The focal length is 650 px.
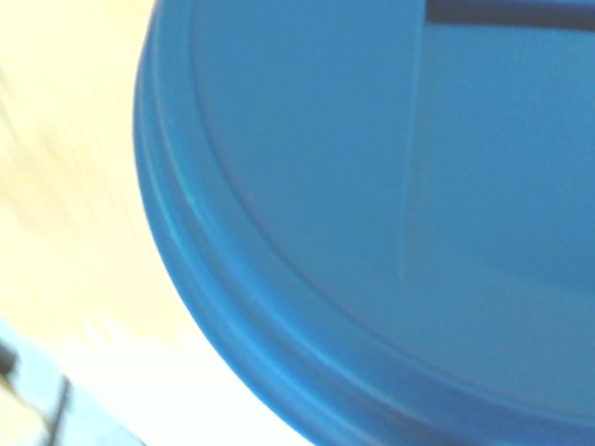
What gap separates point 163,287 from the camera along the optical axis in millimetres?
376

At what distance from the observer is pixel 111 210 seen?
357 millimetres

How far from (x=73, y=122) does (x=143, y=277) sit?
92mm

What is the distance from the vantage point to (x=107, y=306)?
376mm

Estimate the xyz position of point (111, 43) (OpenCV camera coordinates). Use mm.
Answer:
(-92, -89, 330)

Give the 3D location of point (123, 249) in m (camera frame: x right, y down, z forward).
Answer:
(-0.096, 0.015, 0.365)

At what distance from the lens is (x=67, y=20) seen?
0.325 metres

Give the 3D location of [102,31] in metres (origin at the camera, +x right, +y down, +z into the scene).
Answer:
(-0.095, -0.094, 0.328)

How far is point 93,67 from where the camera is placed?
0.333 meters

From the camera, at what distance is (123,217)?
0.359 metres

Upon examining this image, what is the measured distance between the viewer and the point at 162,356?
0.390m

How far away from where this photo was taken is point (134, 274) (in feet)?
1.217

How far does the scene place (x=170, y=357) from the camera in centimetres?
39.1
